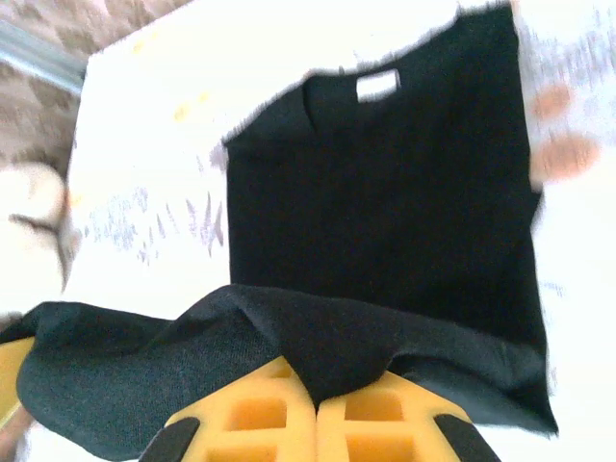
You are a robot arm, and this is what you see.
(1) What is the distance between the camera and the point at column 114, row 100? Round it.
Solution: 56 centimetres
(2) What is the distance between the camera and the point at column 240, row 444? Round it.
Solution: 6 centimetres
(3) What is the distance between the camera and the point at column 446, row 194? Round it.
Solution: 26 centimetres
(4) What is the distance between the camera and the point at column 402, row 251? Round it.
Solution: 27 centimetres
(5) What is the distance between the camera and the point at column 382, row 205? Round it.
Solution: 28 centimetres
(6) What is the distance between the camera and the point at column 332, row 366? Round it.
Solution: 8 centimetres
